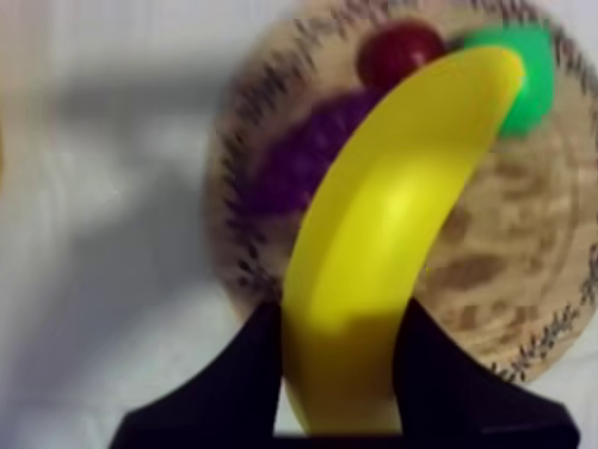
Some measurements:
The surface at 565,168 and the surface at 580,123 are 0.04 m apart.
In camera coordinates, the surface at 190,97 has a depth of 0.30 m.
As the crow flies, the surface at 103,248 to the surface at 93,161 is 0.06 m.
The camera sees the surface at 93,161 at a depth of 0.31 m.
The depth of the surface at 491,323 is 0.33 m.
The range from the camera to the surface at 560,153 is 0.32 m.
